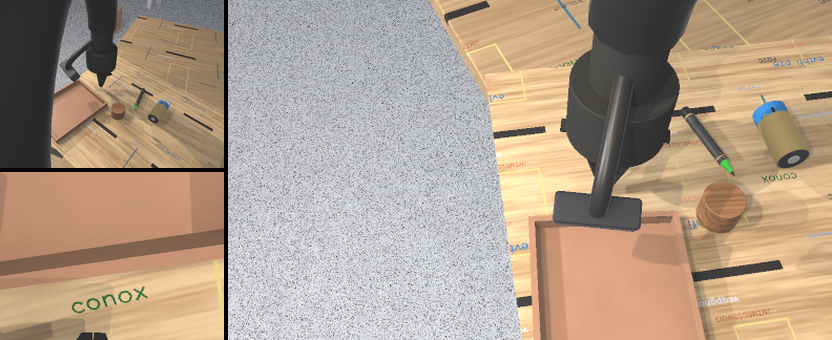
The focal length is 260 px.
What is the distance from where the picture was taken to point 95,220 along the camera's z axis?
98 millimetres

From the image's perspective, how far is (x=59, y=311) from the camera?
12.1cm

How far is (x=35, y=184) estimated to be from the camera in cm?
9.3

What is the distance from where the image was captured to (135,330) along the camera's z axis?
0.125 metres

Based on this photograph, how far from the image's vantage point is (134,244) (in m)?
0.099

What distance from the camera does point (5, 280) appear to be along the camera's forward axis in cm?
9.5

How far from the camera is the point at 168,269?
0.110 metres

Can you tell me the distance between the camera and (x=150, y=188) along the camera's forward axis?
93 mm
